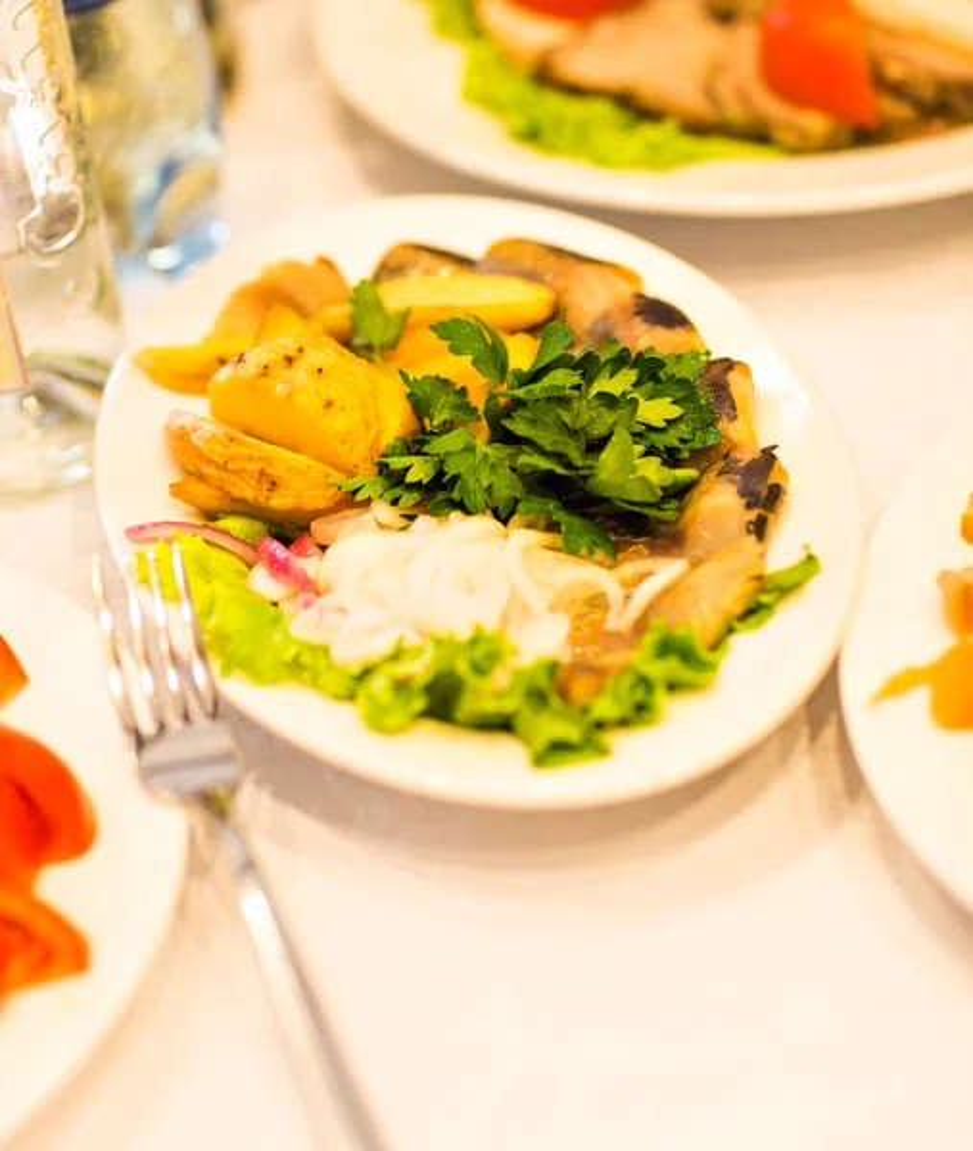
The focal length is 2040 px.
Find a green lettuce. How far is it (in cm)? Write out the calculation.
Pixel: (455, 664)
Endpoints: (144, 578), (703, 687)
Size in the image = √((703 - 144)² + (687 - 578)²) = 570 px
Physical size ≈ 16.2 cm
Distance from the camera = focal length · physical size / size in the image = 2040 · 16.2 / 570 = 58.0 cm
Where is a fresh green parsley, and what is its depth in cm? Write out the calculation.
Pixel: (549, 434)
Endpoints: (342, 484), (714, 422)
Size in the image = √((714 - 342)² + (484 - 422)²) = 377 px
Physical size ≈ 11.7 cm
Distance from the camera = focal length · physical size / size in the image = 2040 · 11.7 / 377 = 63.3 cm
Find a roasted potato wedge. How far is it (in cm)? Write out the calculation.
Pixel: (455, 302)
Endpoints: (317, 313), (555, 298)
Size in the image = √((555 - 317)² + (313 - 298)²) = 238 px
Physical size ≈ 8.2 cm
Distance from the camera = focal length · physical size / size in the image = 2040 · 8.2 / 238 = 70.3 cm
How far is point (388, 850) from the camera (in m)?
0.604
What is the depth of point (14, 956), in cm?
54.3
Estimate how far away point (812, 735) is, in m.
0.623
